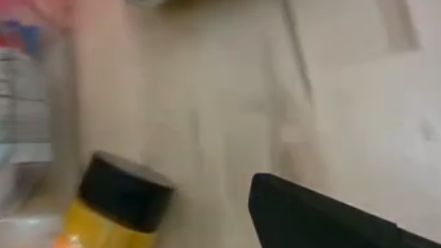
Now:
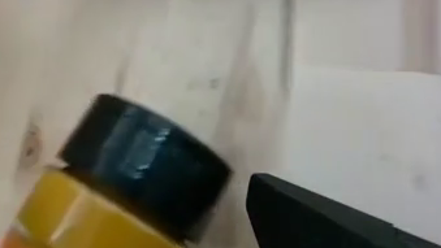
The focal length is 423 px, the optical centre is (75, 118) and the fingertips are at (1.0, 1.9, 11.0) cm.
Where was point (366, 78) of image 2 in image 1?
[364, 68]
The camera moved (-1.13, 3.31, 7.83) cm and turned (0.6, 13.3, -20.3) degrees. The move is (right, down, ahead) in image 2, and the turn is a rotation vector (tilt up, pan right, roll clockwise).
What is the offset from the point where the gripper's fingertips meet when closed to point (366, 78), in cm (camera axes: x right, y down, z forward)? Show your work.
Same point in image 1: (364, 68)
Lens distortion: small
With the camera's turn undone = (364, 68) rotated by (-0.6, -13.3, 20.3) degrees = (238, 153)
Shift in x = 238 - 366 = -128 px
Pixels from centre = 238 - 75 = 163 px
Depth = (focal length * move right - pixels from centre * move ahead) / shift = (423 * (-1.13) - 163 * 7.83) / (-128) = (-477.99 - 1276.29) / (-128) = -1754.28 / (-128) = 13.7 cm
Right of the camera = (x - centre x) * depth / focal length = (366 - 75) * 13.7 / 423 = 9.4 cm
Down from the camera = (y - centre y) * depth / focal length = (78 - 118) * 13.7 / 423 = -1.3 cm
Offset = (right, down, depth) - fingertips = (9.4, -1.3, 13.7) - (1.0, 1.9, 11.0) = (8.4, -3.2, 2.7) cm
Would closing now pinch that exact spot? no
